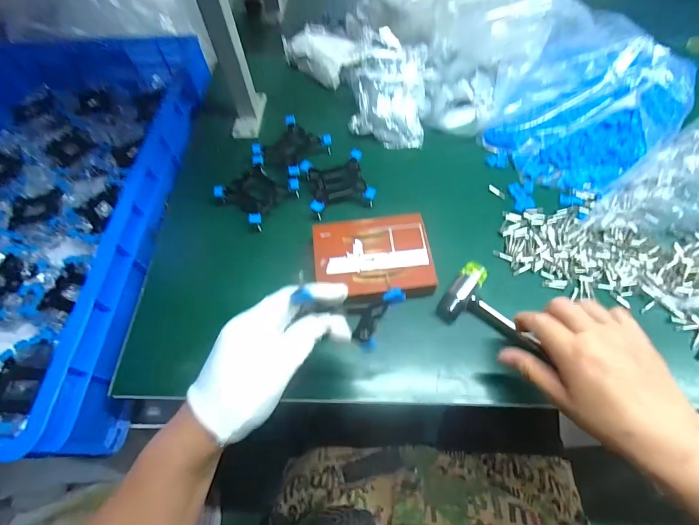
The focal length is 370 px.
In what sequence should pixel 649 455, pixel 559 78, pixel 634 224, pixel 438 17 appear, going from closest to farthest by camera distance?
1. pixel 649 455
2. pixel 634 224
3. pixel 559 78
4. pixel 438 17

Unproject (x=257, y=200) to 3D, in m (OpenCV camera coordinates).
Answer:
(-0.124, -0.083, 0.504)

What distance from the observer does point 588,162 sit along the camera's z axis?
52.4 centimetres

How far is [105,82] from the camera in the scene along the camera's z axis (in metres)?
0.70

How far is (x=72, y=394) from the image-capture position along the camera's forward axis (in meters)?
0.38

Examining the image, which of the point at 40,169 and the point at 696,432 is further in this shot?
the point at 40,169

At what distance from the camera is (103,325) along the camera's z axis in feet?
1.39

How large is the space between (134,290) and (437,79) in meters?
0.54

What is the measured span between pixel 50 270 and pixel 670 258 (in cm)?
79.1

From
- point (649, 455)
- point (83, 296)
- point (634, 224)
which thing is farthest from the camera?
point (634, 224)

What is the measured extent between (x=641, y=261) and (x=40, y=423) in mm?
669

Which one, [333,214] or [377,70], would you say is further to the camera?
[377,70]

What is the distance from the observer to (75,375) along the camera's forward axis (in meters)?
0.39

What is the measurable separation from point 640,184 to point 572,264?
0.16m

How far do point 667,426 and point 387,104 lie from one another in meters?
0.49

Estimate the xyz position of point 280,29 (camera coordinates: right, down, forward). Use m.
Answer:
(-0.134, -0.452, 0.725)

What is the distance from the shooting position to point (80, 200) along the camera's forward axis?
57.3 cm

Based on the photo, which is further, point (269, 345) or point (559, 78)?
point (559, 78)

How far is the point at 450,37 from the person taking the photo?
64.1cm

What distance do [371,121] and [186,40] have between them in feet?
1.18

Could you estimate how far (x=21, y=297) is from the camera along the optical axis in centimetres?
48.9

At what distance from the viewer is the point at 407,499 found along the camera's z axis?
38.2cm

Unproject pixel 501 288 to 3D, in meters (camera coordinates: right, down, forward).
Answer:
(0.187, 0.032, 0.459)
